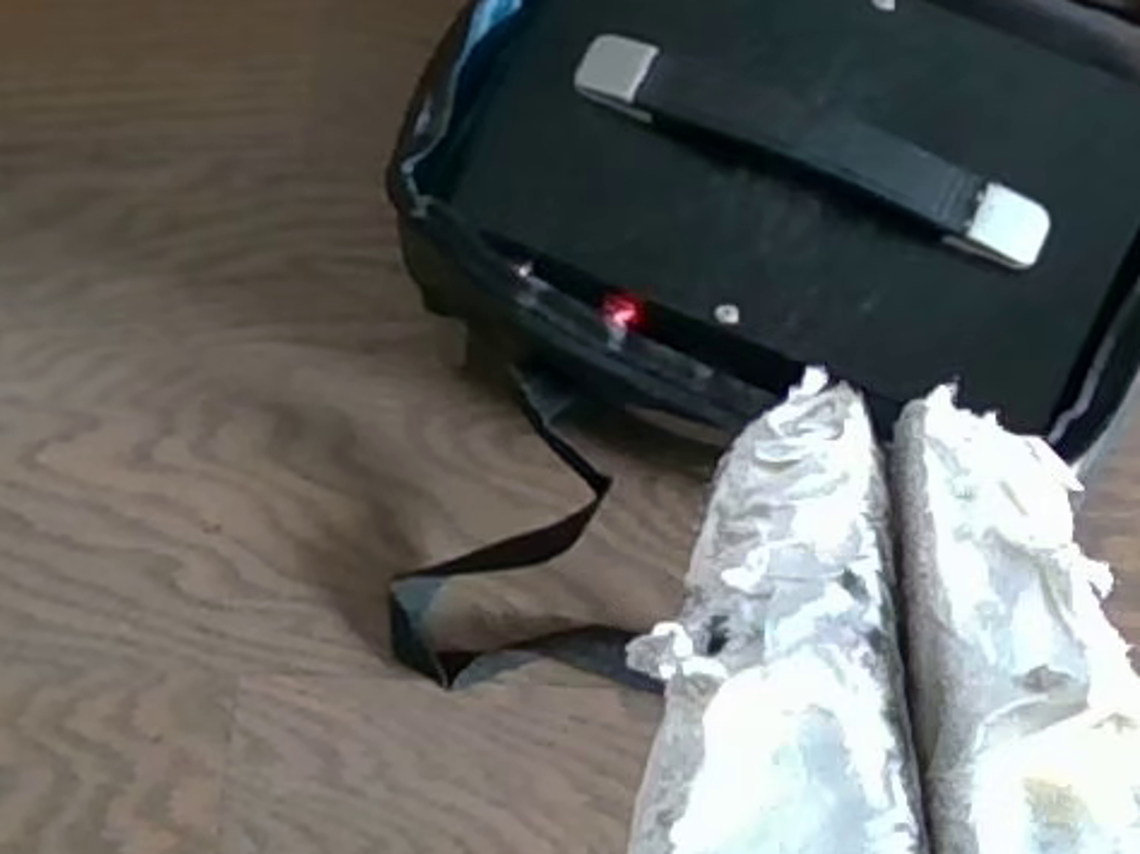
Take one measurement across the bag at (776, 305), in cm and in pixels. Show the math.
Actual size ≈ 28.8 cm
Edges: (404, 129), (1090, 455)
Size in pixels = √((1090 - 404)² + (455 - 129)²) = 760 px
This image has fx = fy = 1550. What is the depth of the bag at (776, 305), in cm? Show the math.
Depth = focal length × actual size / size in pixels = 1550 × 28.8 / 760 = 58.7 cm
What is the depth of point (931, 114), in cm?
61.0
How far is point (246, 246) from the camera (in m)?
0.77
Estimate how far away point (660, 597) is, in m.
0.72
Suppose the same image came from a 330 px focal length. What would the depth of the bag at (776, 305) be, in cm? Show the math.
Depth = focal length × actual size / size in pixels = 330 × 28.8 / 760 = 12.5 cm
